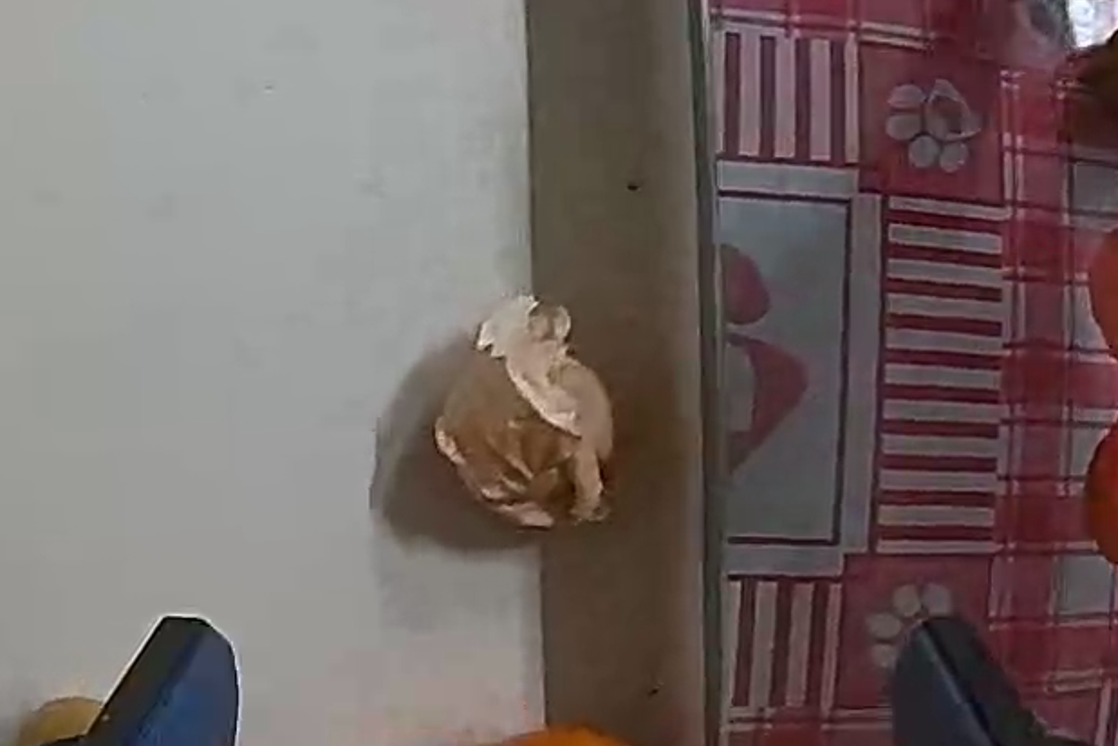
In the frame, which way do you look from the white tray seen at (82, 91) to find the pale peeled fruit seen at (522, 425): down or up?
down
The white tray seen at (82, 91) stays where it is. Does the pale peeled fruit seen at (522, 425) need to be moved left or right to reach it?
left
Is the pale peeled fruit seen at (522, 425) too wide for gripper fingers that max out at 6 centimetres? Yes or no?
no
